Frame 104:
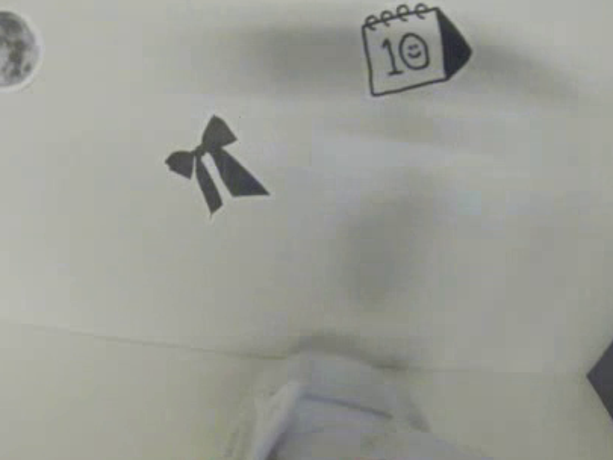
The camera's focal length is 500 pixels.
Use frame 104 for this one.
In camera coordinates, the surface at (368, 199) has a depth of twenty-one centimetres.
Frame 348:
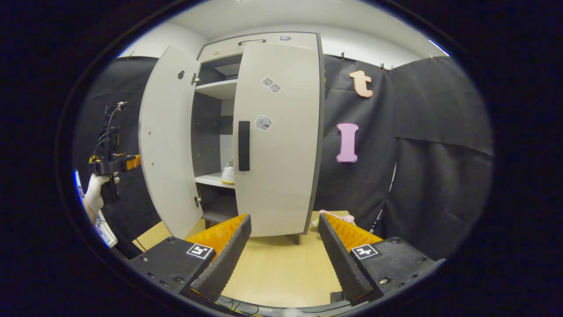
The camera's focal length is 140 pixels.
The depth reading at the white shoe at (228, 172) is fifty centimetres.
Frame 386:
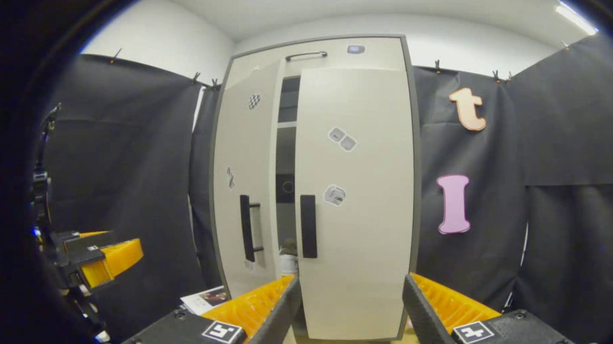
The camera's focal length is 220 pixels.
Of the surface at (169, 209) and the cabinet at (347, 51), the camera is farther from the surface at (169, 209).
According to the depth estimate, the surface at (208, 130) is one hundred sixteen centimetres from the camera.
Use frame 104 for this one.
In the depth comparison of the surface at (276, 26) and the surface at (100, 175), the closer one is the surface at (276, 26).
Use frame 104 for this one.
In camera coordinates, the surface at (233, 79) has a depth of eighteen centimetres.
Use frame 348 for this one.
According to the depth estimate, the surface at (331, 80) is eighty-four centimetres from the camera.
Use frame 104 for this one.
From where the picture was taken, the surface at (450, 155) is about nineteen centimetres away.
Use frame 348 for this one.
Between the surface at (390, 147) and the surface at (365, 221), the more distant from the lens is the surface at (365, 221).
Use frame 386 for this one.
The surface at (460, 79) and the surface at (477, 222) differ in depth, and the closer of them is the surface at (477, 222).
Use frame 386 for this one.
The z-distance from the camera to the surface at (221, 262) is fifty-two centimetres.
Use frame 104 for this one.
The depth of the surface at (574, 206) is twenty centimetres.
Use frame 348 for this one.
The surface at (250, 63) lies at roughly thirty-three centimetres from the camera.
